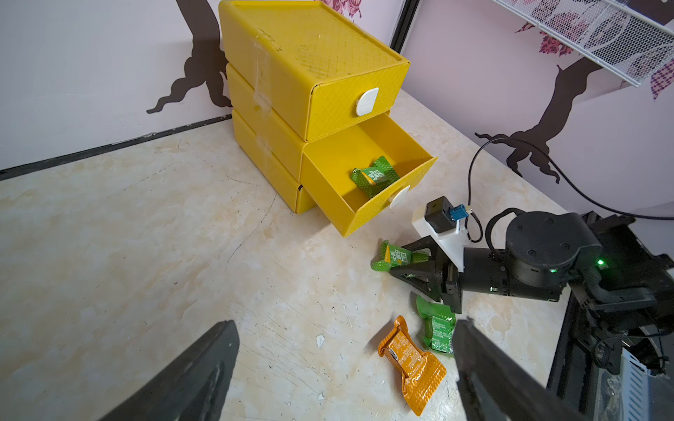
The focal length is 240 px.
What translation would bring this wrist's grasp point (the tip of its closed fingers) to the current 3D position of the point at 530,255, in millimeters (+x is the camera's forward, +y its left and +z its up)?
(141, -192, -1)

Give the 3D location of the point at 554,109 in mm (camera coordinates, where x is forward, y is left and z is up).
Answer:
(614, -560, 223)

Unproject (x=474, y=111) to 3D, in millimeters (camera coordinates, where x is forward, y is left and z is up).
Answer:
(748, -428, 268)

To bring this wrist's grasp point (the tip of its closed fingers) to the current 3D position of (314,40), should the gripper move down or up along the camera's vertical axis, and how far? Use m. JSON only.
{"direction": "up", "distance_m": 0.249}

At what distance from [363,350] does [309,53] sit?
14.23 inches

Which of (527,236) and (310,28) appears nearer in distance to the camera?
(527,236)

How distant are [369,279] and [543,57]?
0.687 metres

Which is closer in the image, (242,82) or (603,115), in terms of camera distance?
(242,82)

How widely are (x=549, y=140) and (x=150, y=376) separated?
36.68 inches

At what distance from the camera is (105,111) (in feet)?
1.313

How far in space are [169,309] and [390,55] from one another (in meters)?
0.435

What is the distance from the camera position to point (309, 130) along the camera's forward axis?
11.03 inches

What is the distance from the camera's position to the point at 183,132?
1.515 feet

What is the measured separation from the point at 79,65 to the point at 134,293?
0.332 meters

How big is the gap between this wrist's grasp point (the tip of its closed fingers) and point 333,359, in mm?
246

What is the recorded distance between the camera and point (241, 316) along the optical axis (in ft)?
0.996

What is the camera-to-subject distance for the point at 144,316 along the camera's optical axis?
28.1cm

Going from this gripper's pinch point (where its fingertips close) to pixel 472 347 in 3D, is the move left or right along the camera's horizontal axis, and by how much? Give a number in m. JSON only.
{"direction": "right", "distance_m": 0.046}

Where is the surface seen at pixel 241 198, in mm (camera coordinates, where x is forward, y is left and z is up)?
(404, 169, 5)

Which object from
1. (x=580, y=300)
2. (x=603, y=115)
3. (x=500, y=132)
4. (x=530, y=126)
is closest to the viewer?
(x=580, y=300)

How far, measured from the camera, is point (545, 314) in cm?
41.1

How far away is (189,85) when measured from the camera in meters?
0.465

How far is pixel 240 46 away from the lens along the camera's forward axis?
0.994 feet

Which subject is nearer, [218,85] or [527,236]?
[527,236]

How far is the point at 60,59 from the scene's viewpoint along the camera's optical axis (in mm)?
336

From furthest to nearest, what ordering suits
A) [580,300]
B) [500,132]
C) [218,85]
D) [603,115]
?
1. [500,132]
2. [603,115]
3. [218,85]
4. [580,300]

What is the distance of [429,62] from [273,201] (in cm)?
71.0
